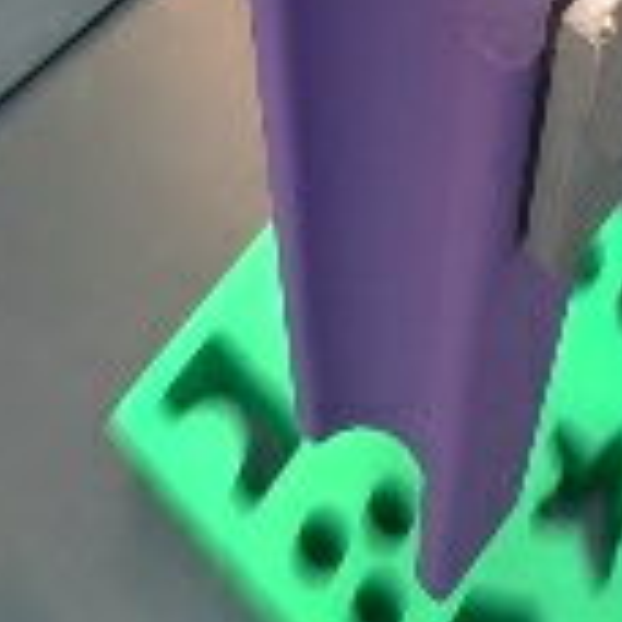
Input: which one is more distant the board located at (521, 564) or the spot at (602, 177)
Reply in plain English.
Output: For the board located at (521, 564) versus the spot at (602, 177), the deeper object is the board located at (521, 564).
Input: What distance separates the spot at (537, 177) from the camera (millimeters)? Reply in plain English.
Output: The estimated depth of the spot at (537, 177) from the camera is 119 millimeters.
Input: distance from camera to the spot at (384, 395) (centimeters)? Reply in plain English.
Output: The camera sees the spot at (384, 395) at a depth of 22.4 centimeters.
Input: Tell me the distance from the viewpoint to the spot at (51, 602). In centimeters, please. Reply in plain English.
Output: The distance from the camera to the spot at (51, 602) is 42.2 centimeters.
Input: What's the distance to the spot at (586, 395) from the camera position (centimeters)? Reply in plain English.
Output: Looking through the camera, the spot at (586, 395) is about 38.9 centimeters away.
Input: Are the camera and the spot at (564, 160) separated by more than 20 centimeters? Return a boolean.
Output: False
